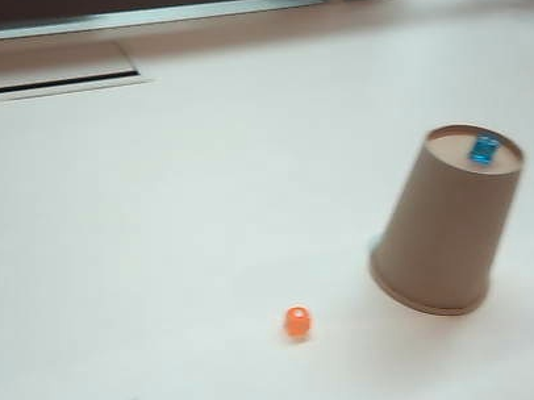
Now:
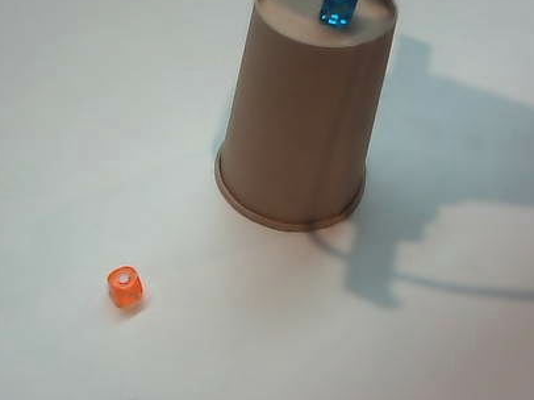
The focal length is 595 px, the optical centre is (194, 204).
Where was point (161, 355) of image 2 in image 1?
[321, 371]
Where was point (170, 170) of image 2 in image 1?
[335, 256]
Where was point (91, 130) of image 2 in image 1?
[277, 221]
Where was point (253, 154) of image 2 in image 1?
[406, 246]
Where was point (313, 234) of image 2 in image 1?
[444, 318]
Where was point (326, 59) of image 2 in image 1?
[472, 181]
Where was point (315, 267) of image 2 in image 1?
[444, 341]
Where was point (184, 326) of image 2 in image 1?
[340, 357]
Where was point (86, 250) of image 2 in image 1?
[270, 294]
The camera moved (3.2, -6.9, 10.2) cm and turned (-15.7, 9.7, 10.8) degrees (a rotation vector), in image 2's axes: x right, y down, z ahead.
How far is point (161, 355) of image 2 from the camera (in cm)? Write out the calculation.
In image 1: (321, 371)
Lens distortion: small
With the camera's turn undone = (321, 371) rotated by (15.7, -9.7, -10.8) degrees = (228, 187)
Shift in y = 187 - 355 = -168 px
Pixels from centre = 187 - 204 = -17 px
Depth = (focal length × move down - pixels from centre × move ahead) / shift = (595 × (-6.9) - (-17) × 10.2) / (-168) = (-4105.5 - (-173.4)) / (-168) = -3932.1 / (-168) = 23.4 cm
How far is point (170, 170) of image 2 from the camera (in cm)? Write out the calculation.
In image 1: (335, 256)
Lens distortion: small
With the camera's turn undone = (335, 256) rotated by (15.7, -9.7, -10.8) degrees = (225, 75)
Shift in y = 75 - 170 = -95 px
Pixels from centre = 75 - 204 = -129 px
Depth = (focal length × move down - pixels from centre × move ahead) / shift = (595 × (-6.9) - (-129) × 10.2) / (-95) = (-4105.5 - (-1315.8)) / (-95) = -2789.7 / (-95) = 29.4 cm
